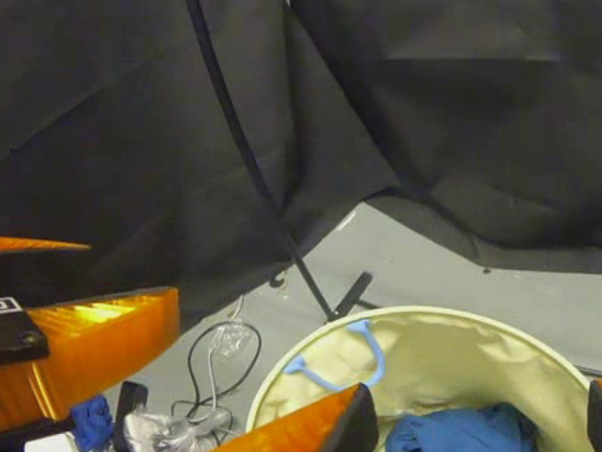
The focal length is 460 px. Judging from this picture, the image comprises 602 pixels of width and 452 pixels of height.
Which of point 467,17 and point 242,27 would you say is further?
point 242,27

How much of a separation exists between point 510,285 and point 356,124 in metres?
0.589

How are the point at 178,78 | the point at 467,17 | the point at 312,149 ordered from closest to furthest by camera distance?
the point at 467,17
the point at 178,78
the point at 312,149

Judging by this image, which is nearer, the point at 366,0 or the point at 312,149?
the point at 366,0

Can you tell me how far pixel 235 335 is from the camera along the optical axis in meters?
1.255

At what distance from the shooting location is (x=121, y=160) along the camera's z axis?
2.972ft

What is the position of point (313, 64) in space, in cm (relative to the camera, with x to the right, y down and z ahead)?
(0.8, -43.1, 101.6)

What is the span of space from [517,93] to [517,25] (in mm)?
154

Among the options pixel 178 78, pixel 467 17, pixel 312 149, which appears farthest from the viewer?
pixel 312 149

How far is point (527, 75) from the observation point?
27.84 inches

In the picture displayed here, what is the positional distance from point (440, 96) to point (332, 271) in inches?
23.71

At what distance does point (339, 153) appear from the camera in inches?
45.04

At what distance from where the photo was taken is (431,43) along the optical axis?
0.789 m

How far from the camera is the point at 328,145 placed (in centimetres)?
113.3

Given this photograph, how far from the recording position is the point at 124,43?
2.591ft

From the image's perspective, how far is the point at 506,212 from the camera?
0.916 meters

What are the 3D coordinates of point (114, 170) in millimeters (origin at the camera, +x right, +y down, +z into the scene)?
(-418, -119, 908)

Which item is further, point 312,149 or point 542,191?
point 312,149

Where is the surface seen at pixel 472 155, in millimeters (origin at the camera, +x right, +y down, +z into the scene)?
(363, -174, 893)

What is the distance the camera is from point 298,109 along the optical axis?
3.565 feet

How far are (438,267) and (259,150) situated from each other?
55.4 centimetres

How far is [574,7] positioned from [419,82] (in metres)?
0.363

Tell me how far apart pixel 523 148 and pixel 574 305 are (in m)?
0.417
